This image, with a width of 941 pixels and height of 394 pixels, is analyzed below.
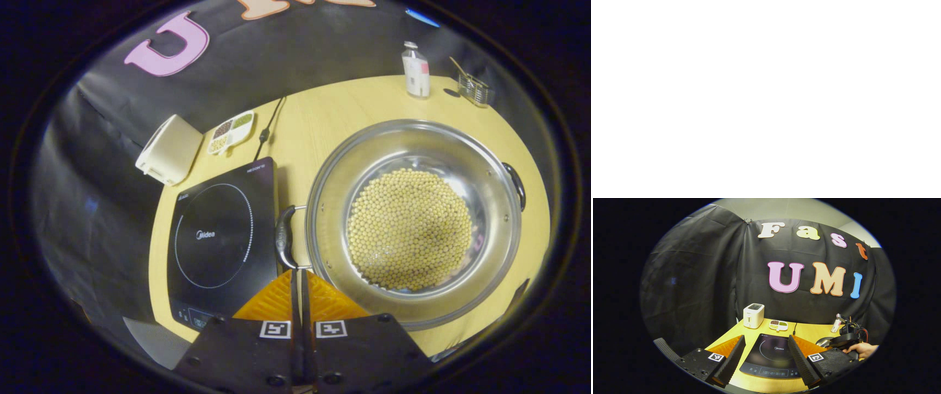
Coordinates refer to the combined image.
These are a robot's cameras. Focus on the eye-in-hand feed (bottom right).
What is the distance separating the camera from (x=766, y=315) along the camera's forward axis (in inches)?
33.42

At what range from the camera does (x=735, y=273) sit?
85.2 cm

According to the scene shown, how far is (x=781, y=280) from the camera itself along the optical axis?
29.34 inches

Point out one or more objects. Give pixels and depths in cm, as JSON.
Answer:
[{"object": "black induction cooktop", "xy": [772, 355], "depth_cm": 31.6}]

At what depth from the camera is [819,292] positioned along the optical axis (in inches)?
25.58

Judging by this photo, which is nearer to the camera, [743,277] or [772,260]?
[772,260]

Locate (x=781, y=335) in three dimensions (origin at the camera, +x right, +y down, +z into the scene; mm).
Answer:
(107, 304, 559)

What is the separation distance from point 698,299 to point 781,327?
0.686m

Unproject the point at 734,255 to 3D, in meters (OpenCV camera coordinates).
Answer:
(-0.333, -0.503, 0.773)

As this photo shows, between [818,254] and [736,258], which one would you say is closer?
[818,254]

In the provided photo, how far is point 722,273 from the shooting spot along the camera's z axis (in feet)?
2.267

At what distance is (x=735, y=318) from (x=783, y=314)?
0.540m

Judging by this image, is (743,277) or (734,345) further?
(743,277)

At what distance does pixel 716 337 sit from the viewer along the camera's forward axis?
0.678 meters

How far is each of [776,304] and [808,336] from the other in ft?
1.417

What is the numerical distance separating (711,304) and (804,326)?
84.5 centimetres

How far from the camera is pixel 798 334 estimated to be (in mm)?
583

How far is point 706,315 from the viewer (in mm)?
576
